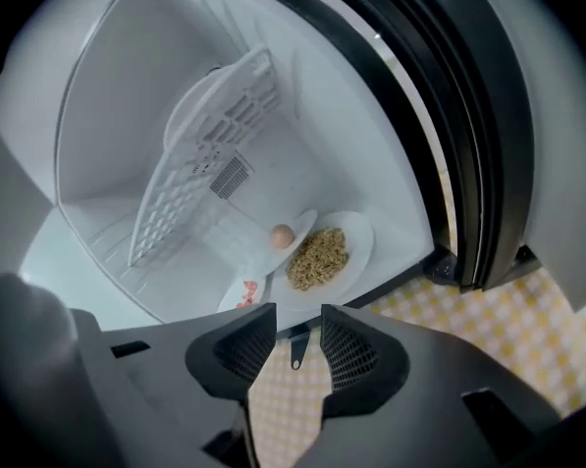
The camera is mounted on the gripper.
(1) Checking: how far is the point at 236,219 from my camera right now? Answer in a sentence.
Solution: I'd say 31.1 centimetres.
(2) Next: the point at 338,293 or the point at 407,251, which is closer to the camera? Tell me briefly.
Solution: Should be the point at 407,251.
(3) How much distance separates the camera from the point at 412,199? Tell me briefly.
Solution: 9.1 centimetres or so.
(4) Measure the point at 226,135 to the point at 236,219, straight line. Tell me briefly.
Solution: Looks like 17.9 centimetres.
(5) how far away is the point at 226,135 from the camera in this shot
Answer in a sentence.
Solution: The point at 226,135 sits about 16.5 centimetres away.
